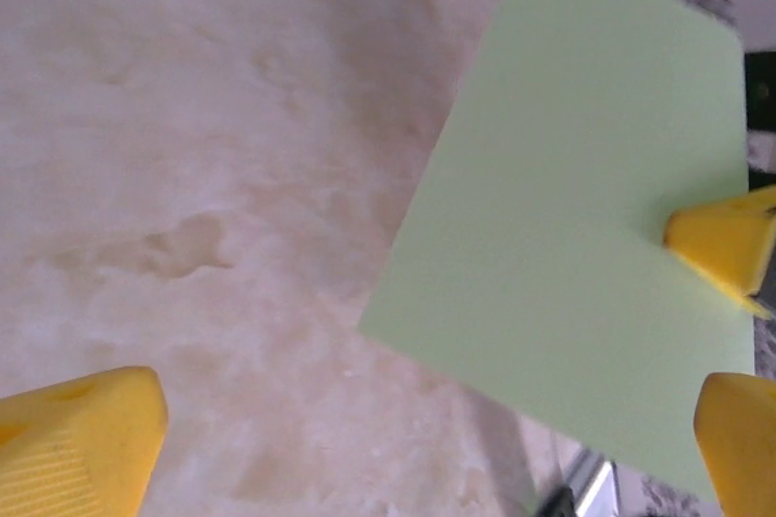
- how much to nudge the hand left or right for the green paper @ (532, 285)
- right by 0.041 metres
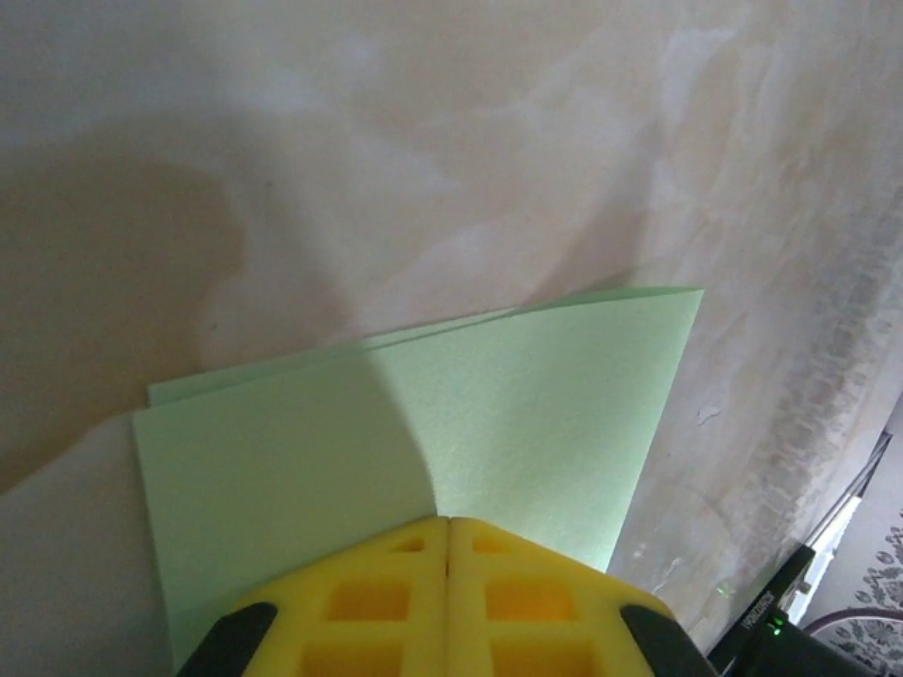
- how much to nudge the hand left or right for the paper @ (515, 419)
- right by 0.011 metres
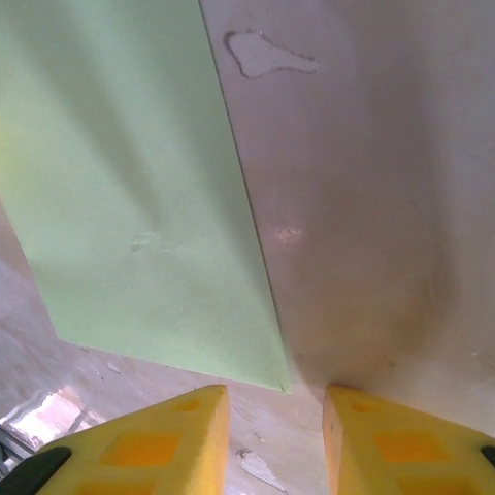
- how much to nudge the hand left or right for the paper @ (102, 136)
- left by 0.039 metres
